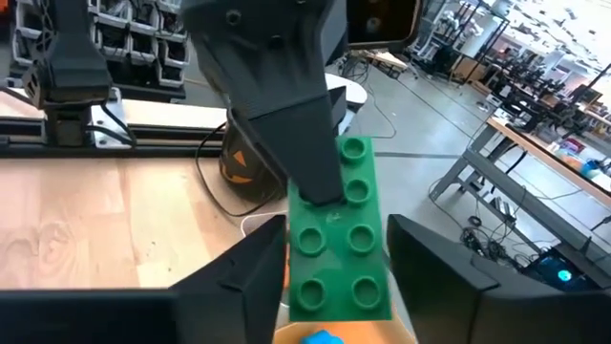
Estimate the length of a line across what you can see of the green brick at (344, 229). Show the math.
Physical size ≈ 2.8 cm
Opposite edges: (290, 229), (381, 229)
Apparent size = 381 - 290 = 91 px
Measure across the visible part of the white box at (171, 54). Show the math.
Physical size ≈ 17.4 cm
Opposite edges: (160, 54), (189, 54)
Apparent size = 189 - 160 = 29 px
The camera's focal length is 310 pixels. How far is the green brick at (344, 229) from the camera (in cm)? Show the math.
Depth = focal length · physical size / apparent size = 310 · 2.8 / 91 = 9.5 cm
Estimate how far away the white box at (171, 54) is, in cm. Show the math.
Depth = focal length · physical size / apparent size = 310 · 17.4 / 29 = 186.0 cm
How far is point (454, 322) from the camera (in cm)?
6.6
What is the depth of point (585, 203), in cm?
221.4
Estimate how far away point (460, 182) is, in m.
2.75
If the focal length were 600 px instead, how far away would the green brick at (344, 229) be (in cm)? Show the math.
Depth = focal length · physical size / apparent size = 600 · 2.8 / 91 = 18.5 cm
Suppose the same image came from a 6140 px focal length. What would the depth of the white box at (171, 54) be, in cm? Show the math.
Depth = focal length · physical size / apparent size = 6140 · 17.4 / 29 = 3684.0 cm
